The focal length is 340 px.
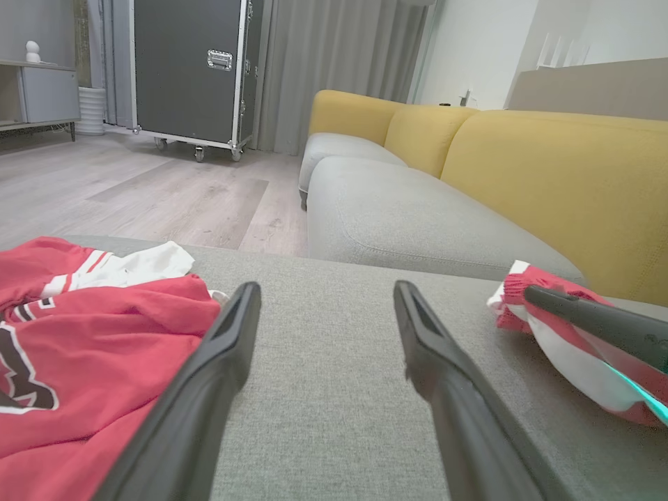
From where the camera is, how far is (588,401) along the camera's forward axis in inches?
10.41

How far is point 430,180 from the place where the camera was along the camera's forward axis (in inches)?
51.47

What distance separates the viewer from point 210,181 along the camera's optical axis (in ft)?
6.778

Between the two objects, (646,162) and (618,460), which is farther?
(646,162)

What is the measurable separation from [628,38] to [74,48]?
350.4 centimetres

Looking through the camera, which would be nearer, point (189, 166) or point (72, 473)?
point (72, 473)

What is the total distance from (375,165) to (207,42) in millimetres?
1599

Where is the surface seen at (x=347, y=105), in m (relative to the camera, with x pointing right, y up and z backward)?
(0.101, 1.113, -2.659)

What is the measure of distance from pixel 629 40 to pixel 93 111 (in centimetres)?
331.5

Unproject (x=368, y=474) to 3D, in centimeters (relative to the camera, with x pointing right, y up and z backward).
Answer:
(1.9, -12.2, -17.8)

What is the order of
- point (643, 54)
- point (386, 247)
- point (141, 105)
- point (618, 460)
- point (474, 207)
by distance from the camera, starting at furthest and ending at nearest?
point (141, 105)
point (643, 54)
point (474, 207)
point (386, 247)
point (618, 460)

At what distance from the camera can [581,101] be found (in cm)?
130.5

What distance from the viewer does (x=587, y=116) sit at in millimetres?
968

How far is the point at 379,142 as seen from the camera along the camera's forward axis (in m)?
2.740

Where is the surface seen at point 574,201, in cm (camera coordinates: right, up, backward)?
(60.4, 12.2, -86.2)

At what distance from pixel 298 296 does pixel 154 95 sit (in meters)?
2.507

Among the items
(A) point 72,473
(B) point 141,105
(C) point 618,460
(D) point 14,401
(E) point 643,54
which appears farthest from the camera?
(B) point 141,105

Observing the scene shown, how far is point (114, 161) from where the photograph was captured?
209.7 centimetres

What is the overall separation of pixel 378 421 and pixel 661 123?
95.9 cm

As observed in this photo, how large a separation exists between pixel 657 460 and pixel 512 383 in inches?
3.98

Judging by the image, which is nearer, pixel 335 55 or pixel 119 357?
pixel 119 357

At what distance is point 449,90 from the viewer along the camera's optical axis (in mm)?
2474

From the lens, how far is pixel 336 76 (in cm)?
332.1
